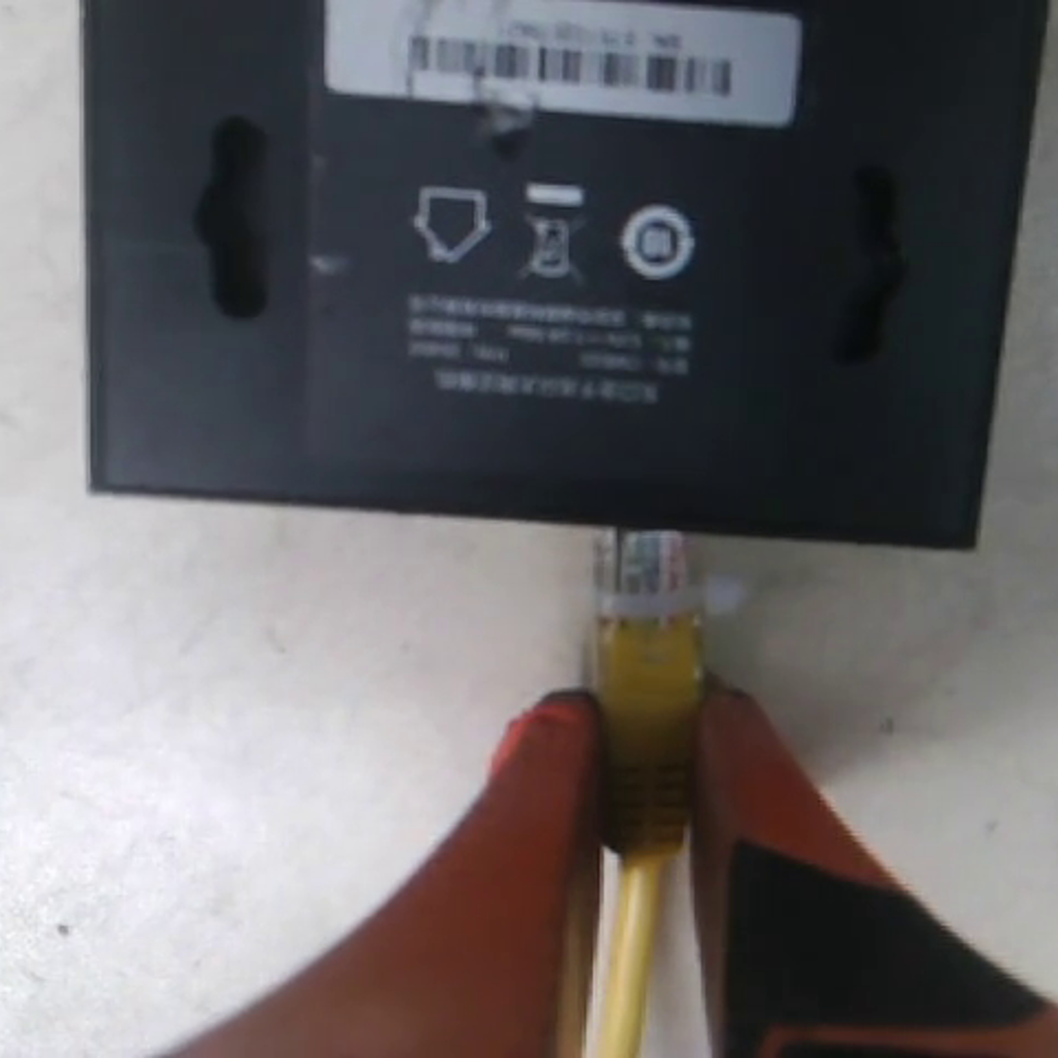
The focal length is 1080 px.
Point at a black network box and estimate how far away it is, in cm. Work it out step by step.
Pixel: (530, 289)
Edge pixels: (87, 275), (1010, 275)
Size in pixels = 1010 - 87 = 923 px
Real size ~ 8.1 cm
Distance from the camera = focal length * real size / size in pixels = 1080 * 8.1 / 923 = 9.5 cm
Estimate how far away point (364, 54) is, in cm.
9.1
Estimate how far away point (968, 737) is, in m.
0.133
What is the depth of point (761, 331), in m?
0.097
